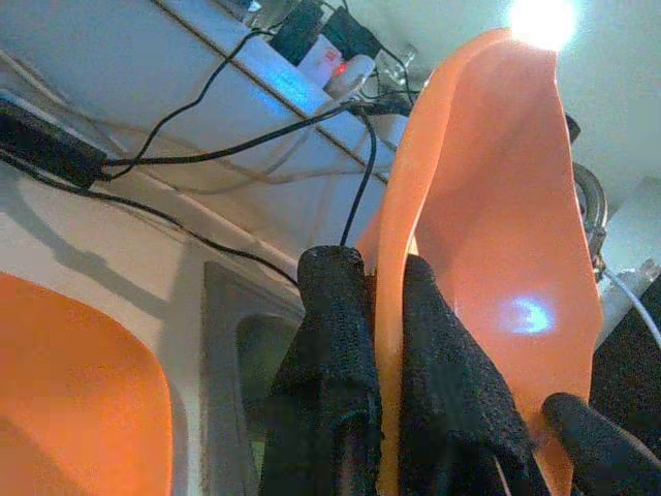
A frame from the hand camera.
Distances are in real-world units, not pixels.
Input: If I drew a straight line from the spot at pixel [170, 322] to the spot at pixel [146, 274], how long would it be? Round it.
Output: approximately 0.07 meters
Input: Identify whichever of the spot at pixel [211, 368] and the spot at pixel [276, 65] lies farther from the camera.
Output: the spot at pixel [276, 65]
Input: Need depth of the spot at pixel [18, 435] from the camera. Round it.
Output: approximately 0.17 meters
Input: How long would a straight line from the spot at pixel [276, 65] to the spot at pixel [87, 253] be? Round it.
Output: approximately 0.29 meters
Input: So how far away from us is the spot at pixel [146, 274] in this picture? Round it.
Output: approximately 0.37 meters
